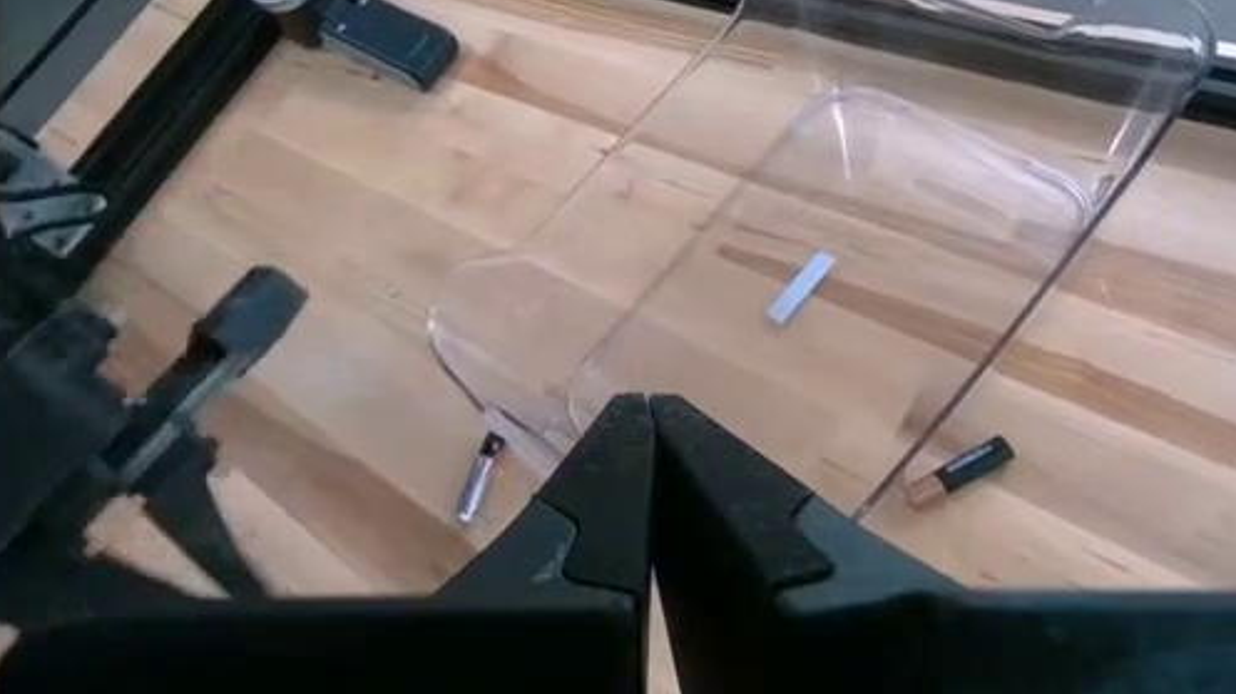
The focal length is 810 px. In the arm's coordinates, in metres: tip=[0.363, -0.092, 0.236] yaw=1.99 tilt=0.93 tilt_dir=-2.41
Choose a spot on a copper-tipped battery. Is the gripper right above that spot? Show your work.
Copper-tipped battery: at (993, 453)
Where the gripper would land: (849, 633)
Offset right in the picture ≈ 0.065 m
Offset up in the picture ≈ 0.062 m
Picture right, in the arm's axes = (cos(yaw), sin(yaw)) = (cos(1.99), sin(1.99)) = (-0.407, 0.913)
Picture up, in the arm's axes = (-sin(yaw), cos(yaw)) = (-0.913, -0.407)
Move = offset right * picture right + offset up * picture up = 0.065 * (-0.407, 0.913) + 0.062 * (-0.913, -0.407) = (-0.083, 0.034) m
New position = tip + move = (0.363, -0.092) + (-0.083, 0.034) = (0.280, -0.058) m
Distance to move = sqrt((-0.083)^2 + 0.034^2) = 0.090 m
Lined up (within 0.02 m)? 0.090 >= 0.02, so no
